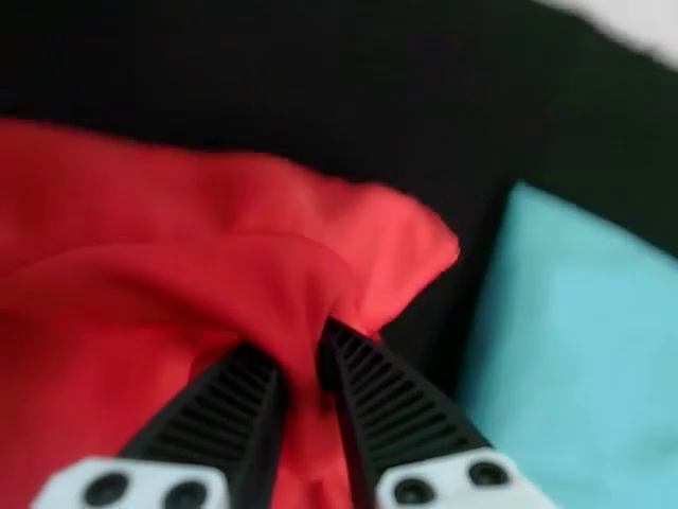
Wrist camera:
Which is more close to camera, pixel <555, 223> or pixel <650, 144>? Pixel <555, 223>, by the look of it.
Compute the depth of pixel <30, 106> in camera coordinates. 20.1 cm.
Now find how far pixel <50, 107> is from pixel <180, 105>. It's about 5.3 cm.
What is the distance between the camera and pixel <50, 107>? Close to 20.3 cm.
